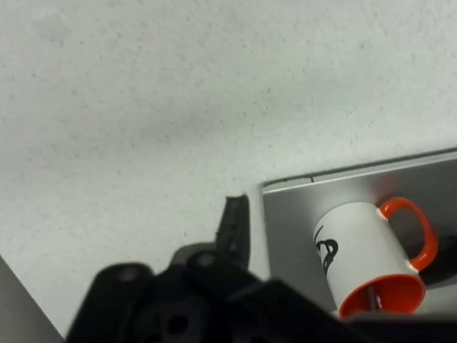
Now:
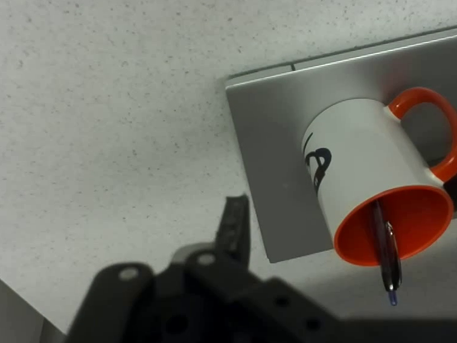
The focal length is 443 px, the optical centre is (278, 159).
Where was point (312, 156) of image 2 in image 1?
[322, 244]
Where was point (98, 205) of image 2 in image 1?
hidden
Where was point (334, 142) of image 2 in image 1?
[340, 235]
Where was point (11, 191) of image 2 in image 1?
[85, 260]
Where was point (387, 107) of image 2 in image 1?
[378, 209]
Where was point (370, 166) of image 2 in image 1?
[367, 257]
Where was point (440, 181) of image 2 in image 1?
[416, 270]
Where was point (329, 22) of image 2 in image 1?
[339, 149]
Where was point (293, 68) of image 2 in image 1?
[312, 180]
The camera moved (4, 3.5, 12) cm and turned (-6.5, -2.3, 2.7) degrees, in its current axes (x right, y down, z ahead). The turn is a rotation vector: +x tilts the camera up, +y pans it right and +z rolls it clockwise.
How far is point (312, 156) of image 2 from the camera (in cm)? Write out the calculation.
Same point in image 1: (322, 244)
Lens distortion: small
With the camera's turn undone = (322, 244) rotated by (6.5, 2.3, -2.7) degrees = (342, 191)
Disparity in y = 191 - 156 = 35 px
Pixels from centre = 191 - 159 = 32 px
Depth = (focal length · move down - pixels from centre · move ahead) / disparity = (443 · 3.5 - 32 · 12) / 35 = (1550.5 - 384) / 35 = 1166.5 / 35 = 33.3 cm
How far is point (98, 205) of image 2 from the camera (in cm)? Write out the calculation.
Same point in image 1: hidden, so can't triangulate
Depth by eye ≈ 39.5 cm
